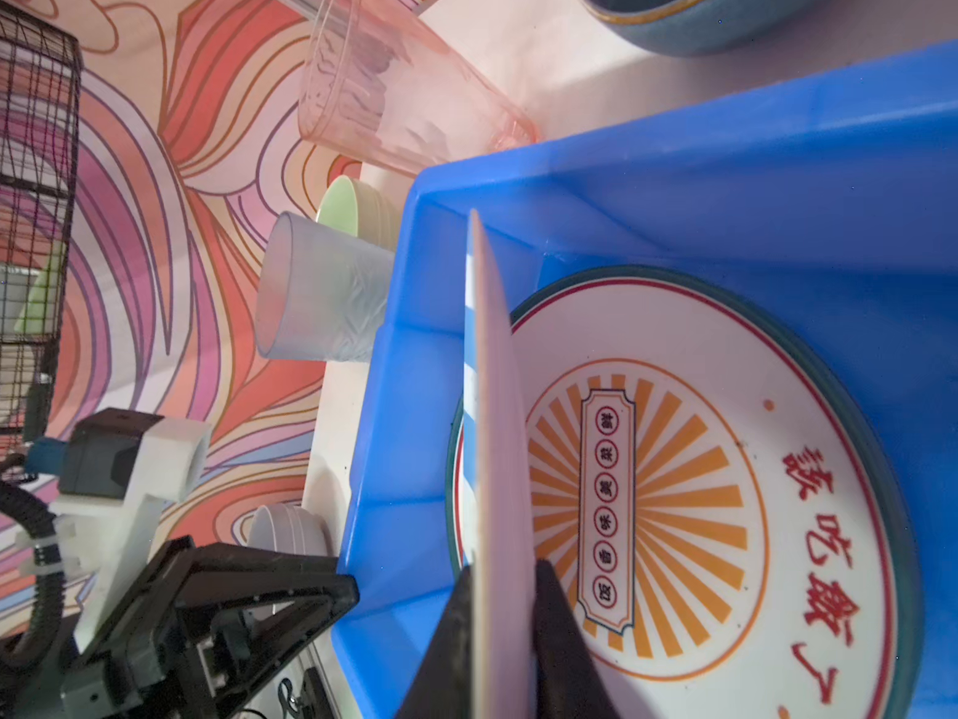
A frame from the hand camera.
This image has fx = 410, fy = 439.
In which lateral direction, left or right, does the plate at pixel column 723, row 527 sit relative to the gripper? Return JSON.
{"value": "right"}

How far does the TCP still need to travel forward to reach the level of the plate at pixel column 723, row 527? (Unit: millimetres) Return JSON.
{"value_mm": 45}

